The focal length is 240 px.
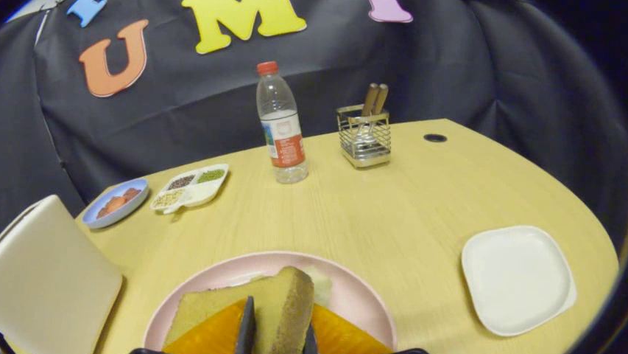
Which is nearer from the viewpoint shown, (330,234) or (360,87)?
(330,234)

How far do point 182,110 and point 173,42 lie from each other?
0.29m

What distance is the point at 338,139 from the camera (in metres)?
0.64

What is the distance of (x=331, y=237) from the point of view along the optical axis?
26.3 cm

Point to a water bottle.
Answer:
[281,124]

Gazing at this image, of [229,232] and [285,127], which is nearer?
[229,232]

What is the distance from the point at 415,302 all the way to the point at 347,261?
8.6 cm

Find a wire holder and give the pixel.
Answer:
(365, 135)

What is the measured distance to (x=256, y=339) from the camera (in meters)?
0.09

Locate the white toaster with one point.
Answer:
(47, 286)

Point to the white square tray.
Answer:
[517, 279]

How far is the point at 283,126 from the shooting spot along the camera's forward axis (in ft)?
1.19

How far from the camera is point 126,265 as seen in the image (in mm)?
242

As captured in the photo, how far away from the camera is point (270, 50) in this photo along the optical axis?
0.63 meters

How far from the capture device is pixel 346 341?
0.264 ft

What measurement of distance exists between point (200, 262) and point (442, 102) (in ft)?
2.96

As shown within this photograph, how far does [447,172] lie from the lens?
1.235 feet

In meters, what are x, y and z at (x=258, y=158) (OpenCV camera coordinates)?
(-0.140, -0.054, 0.587)

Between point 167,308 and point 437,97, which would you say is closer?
point 167,308

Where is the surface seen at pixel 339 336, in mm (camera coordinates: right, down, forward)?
(15, 83, 86)

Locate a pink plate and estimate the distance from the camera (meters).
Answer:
(356,293), 0.162 meters

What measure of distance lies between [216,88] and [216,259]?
0.62m
